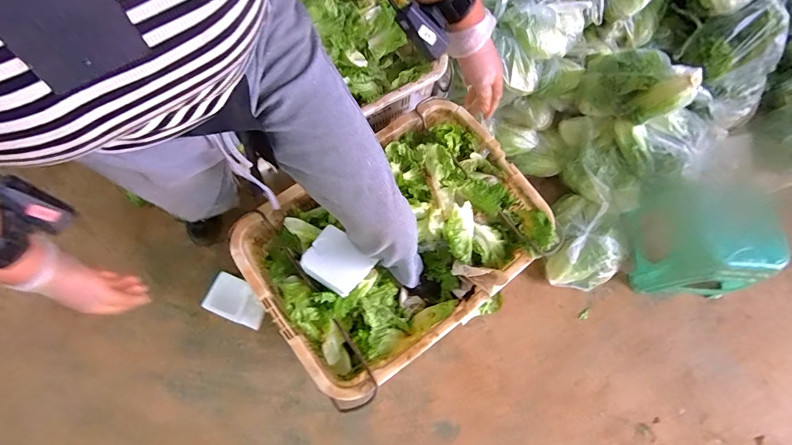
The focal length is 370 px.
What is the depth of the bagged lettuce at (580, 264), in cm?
114.9
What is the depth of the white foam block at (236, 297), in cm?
111.6
